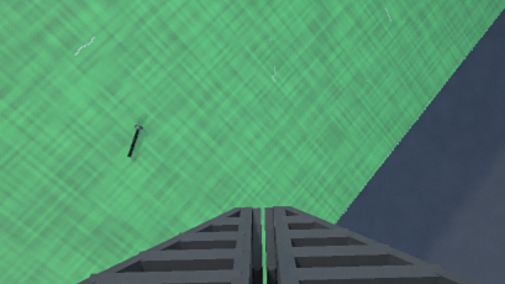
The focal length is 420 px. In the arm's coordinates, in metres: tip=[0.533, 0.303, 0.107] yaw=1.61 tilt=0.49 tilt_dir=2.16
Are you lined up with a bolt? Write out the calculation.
Bolt: at (135, 138)
Spot straight below the gripper: (139, 133)
Gap right in the image ≈ -0.003 m
Gap up in the image ≈ -0.003 m
Image right, in the arm's axes = (cos(yaw), sin(yaw)) = (cos(1.61), sin(1.61)) = (-0.039, 0.999)
Image up, in the arm's axes = (-sin(yaw), cos(yaw)) = (-0.999, -0.039)
Move = gap right × image right + gap up × image up = -0.003 × (-0.039, 0.999) + (-0.003) × (-0.999, -0.039) = (0.003, -0.003) m
New position = tip + move = (0.533, 0.303) + (0.003, -0.003) = (0.536, 0.300) m
Distance to move = √(0.003² + (-0.003)²) = 0.004 m
Lined up (within 0.02 m)? 0.004 < 0.02, so yes
